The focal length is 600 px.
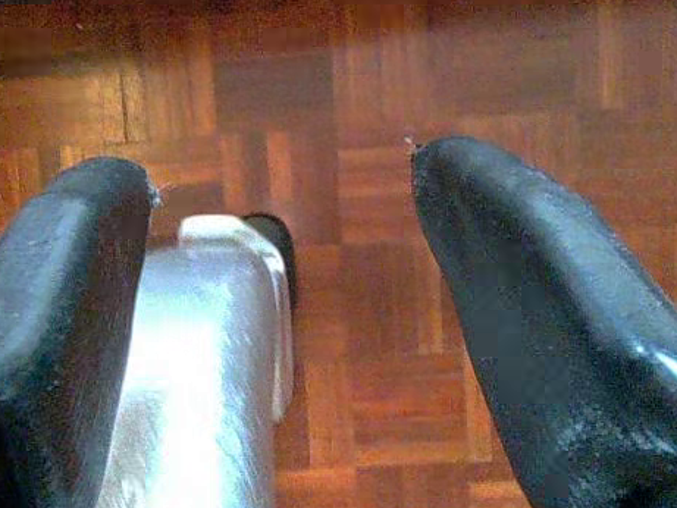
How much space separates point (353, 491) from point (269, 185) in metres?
0.379

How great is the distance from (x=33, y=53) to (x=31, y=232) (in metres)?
0.662

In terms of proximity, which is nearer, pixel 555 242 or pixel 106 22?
pixel 555 242

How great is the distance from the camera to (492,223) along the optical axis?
7.6 cm

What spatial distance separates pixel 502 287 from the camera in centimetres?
7.4

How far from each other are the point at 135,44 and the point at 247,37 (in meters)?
0.121

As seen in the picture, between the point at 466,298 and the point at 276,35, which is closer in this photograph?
the point at 466,298

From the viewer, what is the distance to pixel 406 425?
2.302 ft

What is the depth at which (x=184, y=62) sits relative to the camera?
2.032 ft

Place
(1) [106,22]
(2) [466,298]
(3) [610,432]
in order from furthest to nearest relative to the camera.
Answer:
(1) [106,22], (2) [466,298], (3) [610,432]

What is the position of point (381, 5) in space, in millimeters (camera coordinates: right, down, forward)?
(44, -260, 616)

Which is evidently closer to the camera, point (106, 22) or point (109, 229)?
point (109, 229)

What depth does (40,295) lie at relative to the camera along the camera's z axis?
0.057m

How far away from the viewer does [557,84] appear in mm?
649

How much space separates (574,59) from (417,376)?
15.14 inches

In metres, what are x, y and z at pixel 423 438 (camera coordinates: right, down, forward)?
(0.097, 0.214, 0.705)

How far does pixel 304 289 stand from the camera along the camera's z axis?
676 millimetres

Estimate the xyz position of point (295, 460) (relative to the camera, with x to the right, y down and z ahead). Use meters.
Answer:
(-0.053, 0.248, 0.717)

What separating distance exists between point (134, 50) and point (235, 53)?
4.35 inches

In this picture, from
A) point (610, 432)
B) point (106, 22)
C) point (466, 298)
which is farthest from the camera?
point (106, 22)

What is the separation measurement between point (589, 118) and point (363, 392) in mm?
394

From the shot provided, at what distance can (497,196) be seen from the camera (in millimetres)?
75

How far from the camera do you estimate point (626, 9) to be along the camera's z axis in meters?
0.633
